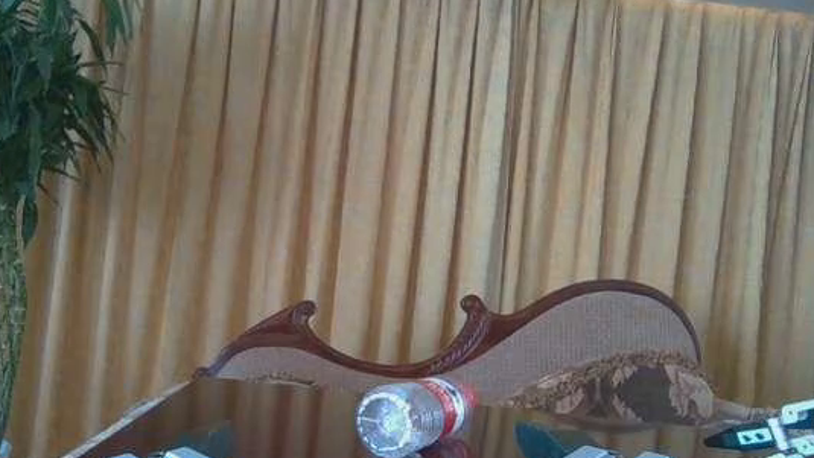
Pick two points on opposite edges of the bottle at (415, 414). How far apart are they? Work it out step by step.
True span ≈ 5.8 cm
Edges: (404, 384), (428, 445)
Span in pixels = √((428 - 404)² + (445 - 384)²) = 66 px
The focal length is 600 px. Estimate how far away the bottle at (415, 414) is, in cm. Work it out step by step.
Depth = focal length · true span / span in pixels = 600 · 5.8 / 66 = 52.7 cm
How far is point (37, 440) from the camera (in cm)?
250.4
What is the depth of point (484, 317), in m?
2.031
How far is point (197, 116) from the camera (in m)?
2.506
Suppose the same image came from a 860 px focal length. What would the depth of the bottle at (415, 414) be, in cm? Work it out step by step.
Depth = focal length · true span / span in pixels = 860 · 5.8 / 66 = 75.6 cm
